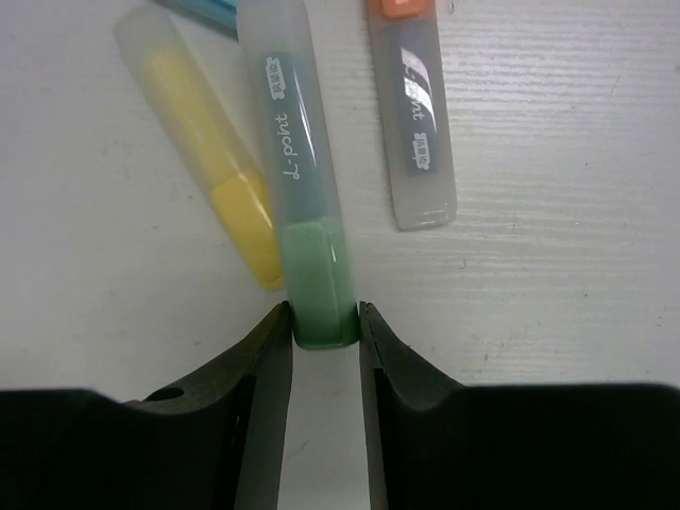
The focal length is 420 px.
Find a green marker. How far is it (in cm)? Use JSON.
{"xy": [274, 36], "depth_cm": 12.7}
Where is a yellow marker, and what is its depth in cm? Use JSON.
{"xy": [154, 52], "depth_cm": 16.6}
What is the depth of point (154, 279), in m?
0.184
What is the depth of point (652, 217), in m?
0.160
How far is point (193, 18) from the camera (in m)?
0.165
